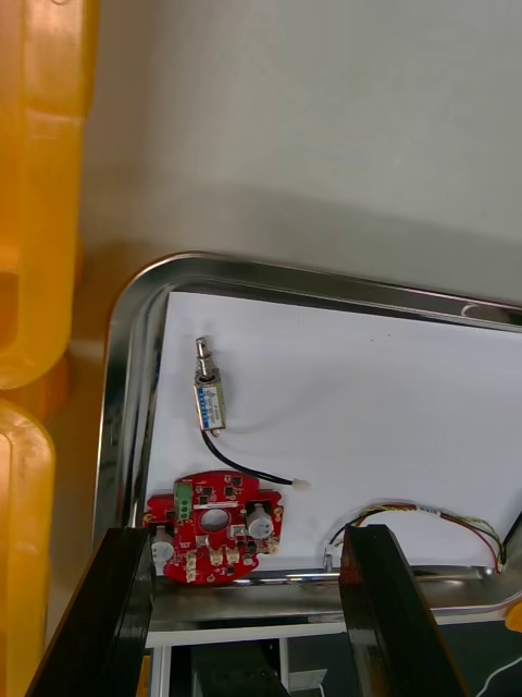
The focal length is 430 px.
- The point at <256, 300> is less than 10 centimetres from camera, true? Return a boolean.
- False
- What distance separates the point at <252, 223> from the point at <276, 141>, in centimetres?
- Roughly 3.8 centimetres in a straight line.
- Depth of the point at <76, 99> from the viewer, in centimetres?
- 11.5 centimetres from the camera.
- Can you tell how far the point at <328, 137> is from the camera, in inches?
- That's 7.7 inches.
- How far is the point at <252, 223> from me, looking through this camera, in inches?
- 8.1 inches or so.
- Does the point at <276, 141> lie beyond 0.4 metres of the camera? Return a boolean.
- False
